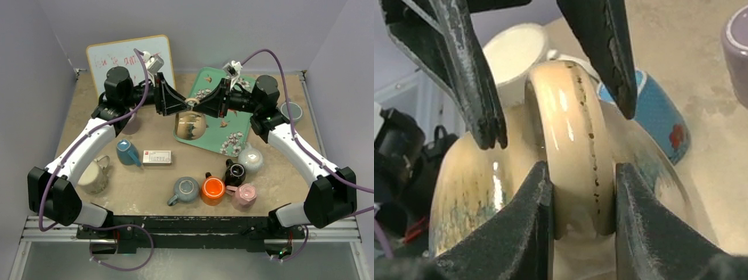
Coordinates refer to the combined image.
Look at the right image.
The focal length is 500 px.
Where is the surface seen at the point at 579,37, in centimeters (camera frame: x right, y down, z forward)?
(0.7, -3.9, 18.9)

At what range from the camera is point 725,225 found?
1.512 ft

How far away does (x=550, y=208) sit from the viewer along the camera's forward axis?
0.111m

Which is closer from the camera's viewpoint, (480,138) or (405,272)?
(405,272)

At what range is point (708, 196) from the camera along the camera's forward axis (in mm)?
486

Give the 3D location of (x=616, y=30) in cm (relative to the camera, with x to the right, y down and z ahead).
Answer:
(1.8, -3.5, 15.8)

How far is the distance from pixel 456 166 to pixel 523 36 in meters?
0.432

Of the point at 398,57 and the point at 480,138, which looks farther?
the point at 398,57

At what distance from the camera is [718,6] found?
629mm

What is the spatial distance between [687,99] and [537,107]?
453 mm

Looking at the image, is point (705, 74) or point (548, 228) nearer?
point (548, 228)

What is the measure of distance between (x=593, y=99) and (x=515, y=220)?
0.050 m

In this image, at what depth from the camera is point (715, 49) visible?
0.590 meters

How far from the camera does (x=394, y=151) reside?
549 mm

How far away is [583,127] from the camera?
0.129 meters

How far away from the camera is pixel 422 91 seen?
817 mm

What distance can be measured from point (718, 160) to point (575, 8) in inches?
14.16
